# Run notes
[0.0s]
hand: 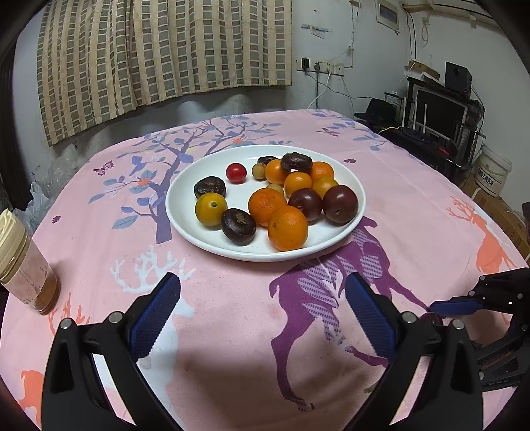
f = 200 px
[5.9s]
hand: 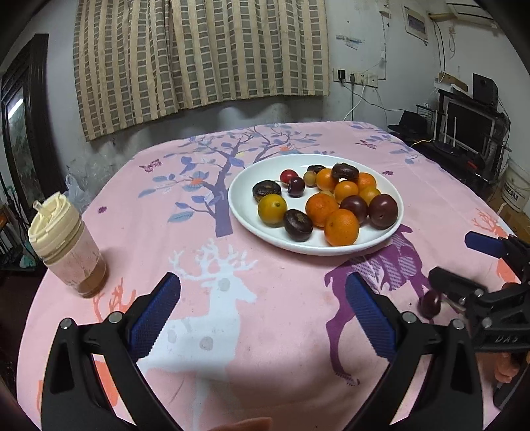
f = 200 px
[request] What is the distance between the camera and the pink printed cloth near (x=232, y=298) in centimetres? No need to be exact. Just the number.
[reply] 19
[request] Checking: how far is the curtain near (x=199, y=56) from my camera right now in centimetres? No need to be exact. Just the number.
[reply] 68
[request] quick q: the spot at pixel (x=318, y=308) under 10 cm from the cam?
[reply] No
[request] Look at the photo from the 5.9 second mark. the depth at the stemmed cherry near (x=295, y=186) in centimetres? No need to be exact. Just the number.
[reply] 30
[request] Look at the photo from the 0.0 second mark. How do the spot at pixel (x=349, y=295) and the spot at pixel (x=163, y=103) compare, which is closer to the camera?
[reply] spot at pixel (x=349, y=295)
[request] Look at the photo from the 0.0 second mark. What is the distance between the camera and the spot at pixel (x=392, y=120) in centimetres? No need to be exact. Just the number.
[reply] 95
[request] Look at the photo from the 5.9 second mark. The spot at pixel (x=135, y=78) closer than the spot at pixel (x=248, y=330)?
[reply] No
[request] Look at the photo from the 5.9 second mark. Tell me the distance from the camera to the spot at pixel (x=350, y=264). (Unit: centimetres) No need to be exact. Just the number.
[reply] 21
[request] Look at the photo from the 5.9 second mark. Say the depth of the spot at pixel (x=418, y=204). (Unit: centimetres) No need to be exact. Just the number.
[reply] 28
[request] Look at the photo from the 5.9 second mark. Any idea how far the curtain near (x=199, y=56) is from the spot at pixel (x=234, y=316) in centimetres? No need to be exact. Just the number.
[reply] 101
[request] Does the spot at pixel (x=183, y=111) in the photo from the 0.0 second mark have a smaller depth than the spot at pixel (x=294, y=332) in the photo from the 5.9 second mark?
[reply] No
